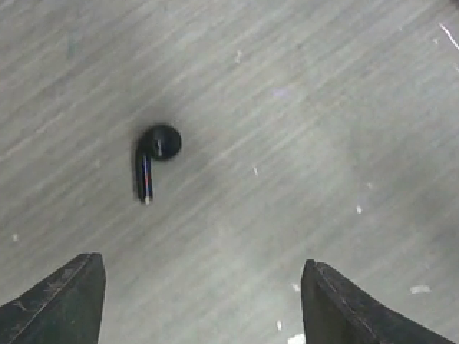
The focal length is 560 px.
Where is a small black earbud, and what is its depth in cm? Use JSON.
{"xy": [161, 141], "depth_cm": 22.1}
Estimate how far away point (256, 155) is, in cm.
23.8
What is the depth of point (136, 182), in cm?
22.9
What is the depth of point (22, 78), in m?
0.22
